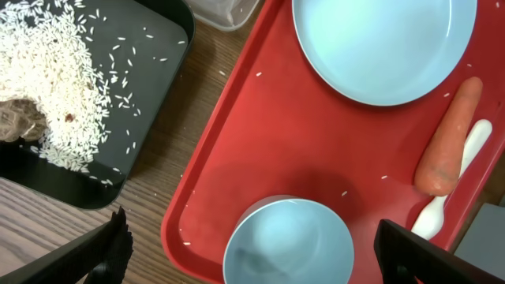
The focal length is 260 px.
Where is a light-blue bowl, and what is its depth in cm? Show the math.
Position in the image: (384, 46)
Edge pixels: (304, 52), (463, 52)
Size in pixels = 463 - 304 = 159 px
True size: about 16.2 cm
Distance = focal length * true size / size in pixels = 260 * 16.2 / 159 = 26.5 cm
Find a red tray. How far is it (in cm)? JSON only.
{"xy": [309, 145], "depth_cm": 26.4}
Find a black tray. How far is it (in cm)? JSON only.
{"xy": [166, 16], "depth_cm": 22.9}
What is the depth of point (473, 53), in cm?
27.6
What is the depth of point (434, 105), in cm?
27.7
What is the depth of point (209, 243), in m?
0.263
